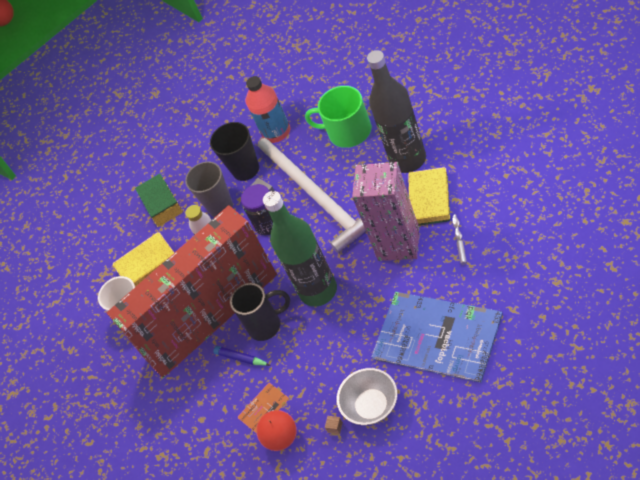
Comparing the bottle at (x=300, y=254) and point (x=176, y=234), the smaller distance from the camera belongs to the bottle at (x=300, y=254).
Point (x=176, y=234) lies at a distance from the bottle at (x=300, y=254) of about 0.4 m.
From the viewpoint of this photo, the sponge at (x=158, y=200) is 2.3 m away.
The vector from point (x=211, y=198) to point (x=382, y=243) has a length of 0.4 m.
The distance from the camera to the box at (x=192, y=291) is 2.0 m.
